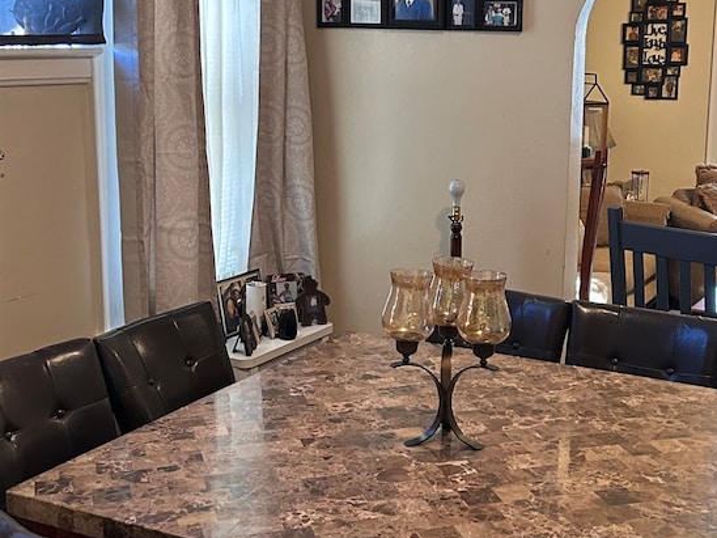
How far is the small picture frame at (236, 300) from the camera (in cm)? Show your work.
Edges: (256, 269), (226, 339)
Real size: about 29.6 cm
Apparent size = sqrt((256 - 226)^2 + (339 - 269)^2) = 76 px
Focal length: about 1100 px
Depth = focal length * real size / apparent size = 1100 * 29.6 / 76 = 428.4 cm
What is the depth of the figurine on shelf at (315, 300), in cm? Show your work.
Edges: (309, 275), (309, 325)
Real size: about 21.0 cm
Apparent size = 325 - 275 = 50 px
Depth = focal length * real size / apparent size = 1100 * 21.0 / 50 = 462.0 cm
